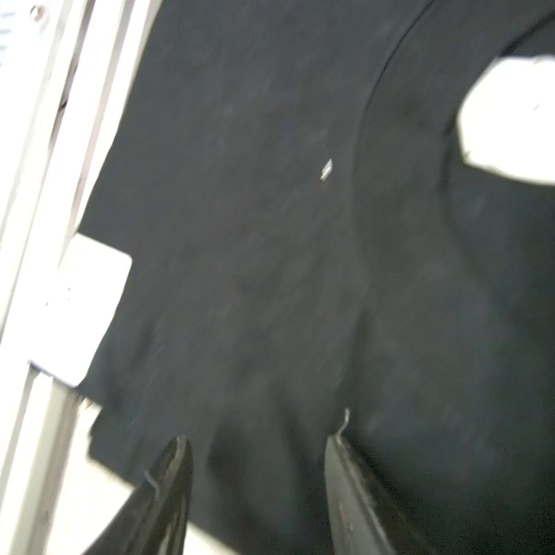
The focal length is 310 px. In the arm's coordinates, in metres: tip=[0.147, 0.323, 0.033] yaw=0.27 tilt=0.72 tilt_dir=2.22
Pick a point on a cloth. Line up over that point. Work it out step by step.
Cloth: pixel (468, 305)
Where the gripper would land: (267, 447)
Gap right in the picture ≈ 0.060 m
Gap up in the picture ≈ 0.041 m
Picture right, in the arm's axes = (cos(yaw), sin(yaw)) = (cos(0.27), sin(0.27)) = (0.964, 0.267)
Picture up, in the arm's axes = (-sin(yaw), cos(yaw)) = (-0.267, 0.964)
Move = gap right × picture right + gap up × picture up = 0.060 × (0.964, 0.267) + 0.041 × (-0.267, 0.964) = (0.047, 0.056) m
Target = tip + move = (0.147, 0.323) + (0.047, 0.056) = (0.194, 0.379) m
Length of the move = √(0.047² + 0.056²) = 0.073 m
Lined up before the move (within 0.02 m)? 0.073 ≥ 0.02, so no
